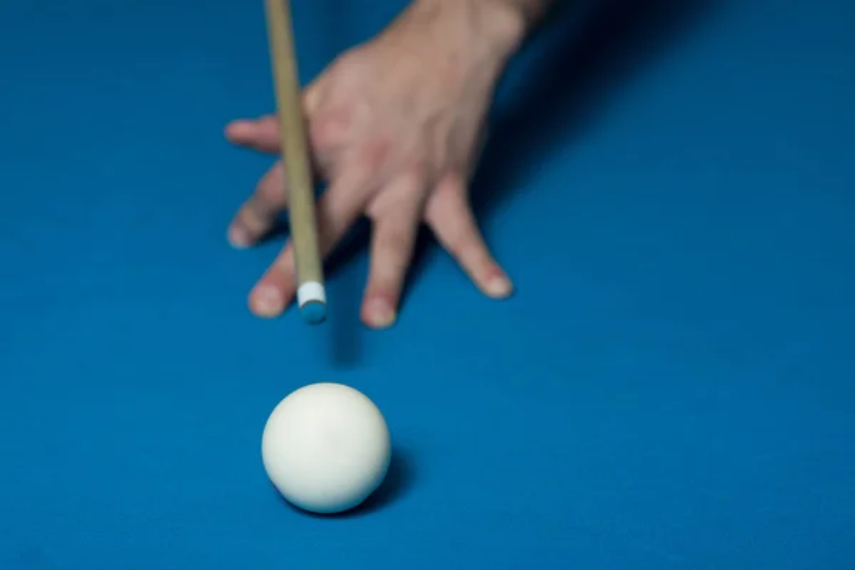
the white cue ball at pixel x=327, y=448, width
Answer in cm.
About 5.7 centimetres
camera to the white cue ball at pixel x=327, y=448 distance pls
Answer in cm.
About 72.8 centimetres
